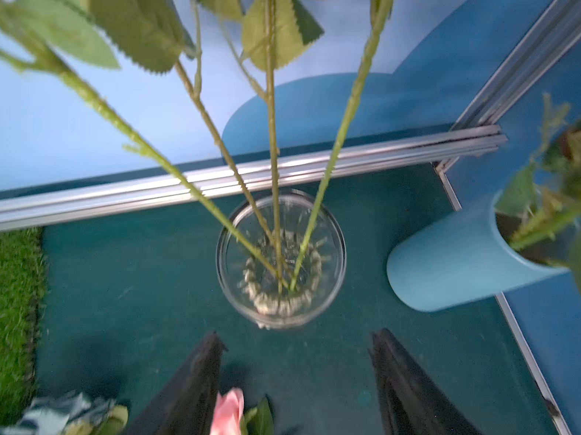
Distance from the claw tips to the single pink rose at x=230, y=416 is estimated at 280 millimeters.
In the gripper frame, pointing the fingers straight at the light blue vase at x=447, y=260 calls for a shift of 161 millimeters to the right and 75 millimeters down.
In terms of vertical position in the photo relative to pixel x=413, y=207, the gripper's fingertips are further down.
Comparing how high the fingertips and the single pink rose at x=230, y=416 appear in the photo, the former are higher.
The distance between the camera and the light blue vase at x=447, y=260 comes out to 264 millimeters.
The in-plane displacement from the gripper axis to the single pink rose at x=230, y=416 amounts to 79 millimeters to the left and 250 millimeters down.
